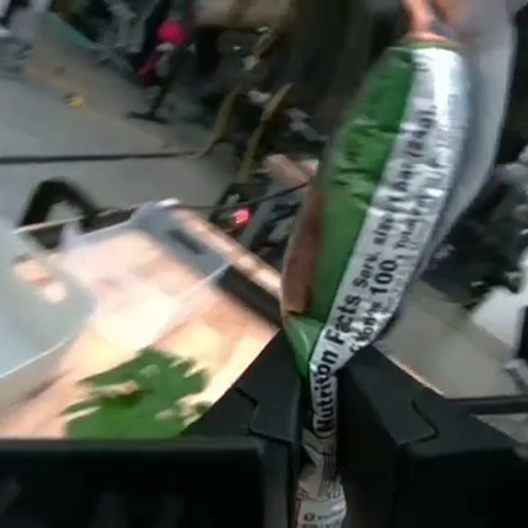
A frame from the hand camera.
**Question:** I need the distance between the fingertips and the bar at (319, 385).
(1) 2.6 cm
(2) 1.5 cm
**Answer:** 1

